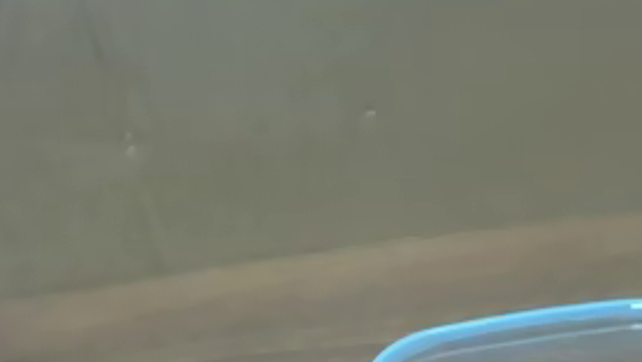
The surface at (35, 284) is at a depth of six hundred sixty millimetres.
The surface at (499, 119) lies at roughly six hundred one millimetres from the camera.
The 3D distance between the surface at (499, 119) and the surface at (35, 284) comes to four hundred eighteen millimetres.
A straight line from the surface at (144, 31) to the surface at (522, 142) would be three hundred five millimetres long.
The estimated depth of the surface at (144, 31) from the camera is five hundred eighty-seven millimetres.
